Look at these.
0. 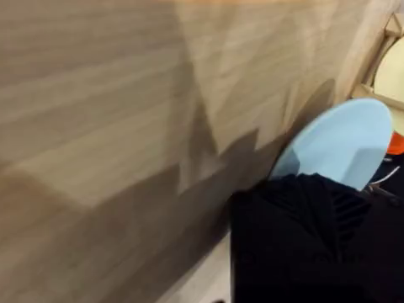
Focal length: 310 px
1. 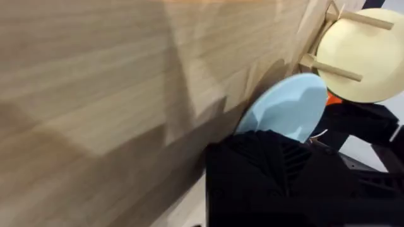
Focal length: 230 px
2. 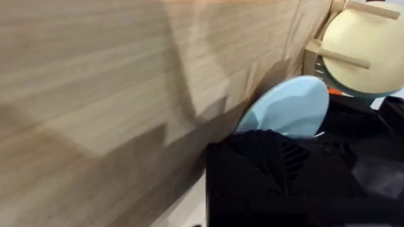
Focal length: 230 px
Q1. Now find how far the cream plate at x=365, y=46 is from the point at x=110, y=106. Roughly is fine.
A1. About 32 centimeters.

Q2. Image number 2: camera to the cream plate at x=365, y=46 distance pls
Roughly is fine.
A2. About 28 centimeters.

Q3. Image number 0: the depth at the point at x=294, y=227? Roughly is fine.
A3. About 13 centimeters.

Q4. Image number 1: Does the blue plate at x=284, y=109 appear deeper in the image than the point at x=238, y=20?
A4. Yes.

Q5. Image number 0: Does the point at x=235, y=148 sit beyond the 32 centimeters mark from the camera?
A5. No.

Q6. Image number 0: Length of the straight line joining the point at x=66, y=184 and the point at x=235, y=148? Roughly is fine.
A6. About 8 centimeters.

